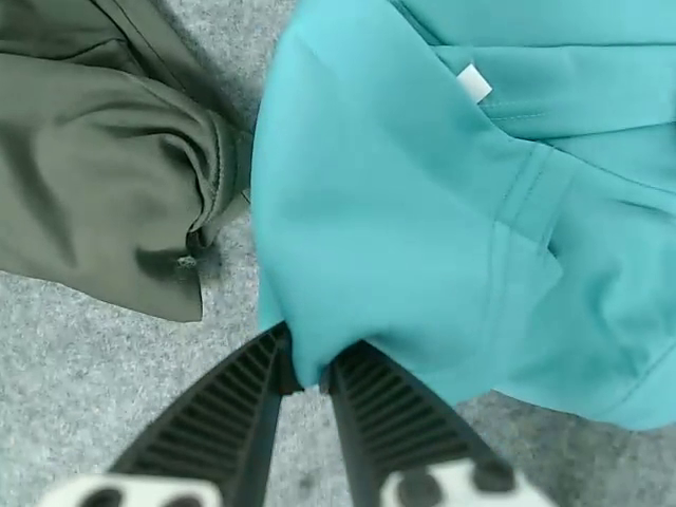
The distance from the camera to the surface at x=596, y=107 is 18.3 cm.
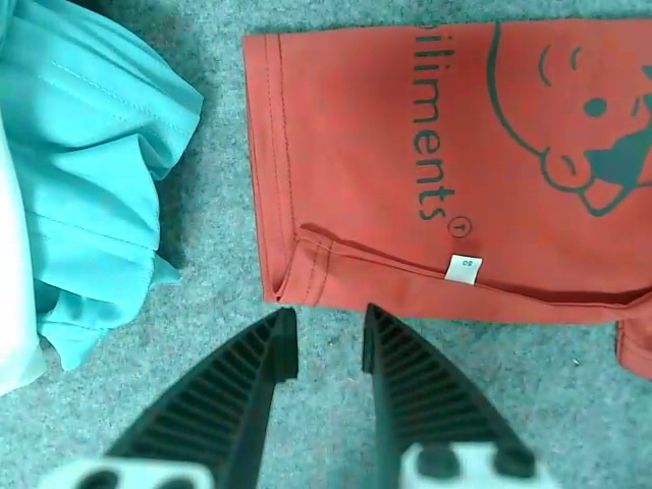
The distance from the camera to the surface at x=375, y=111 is 21.9 cm.
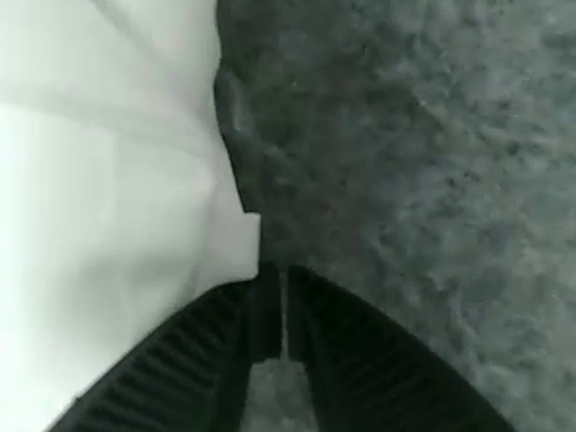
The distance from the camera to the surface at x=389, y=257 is 12.8 cm.
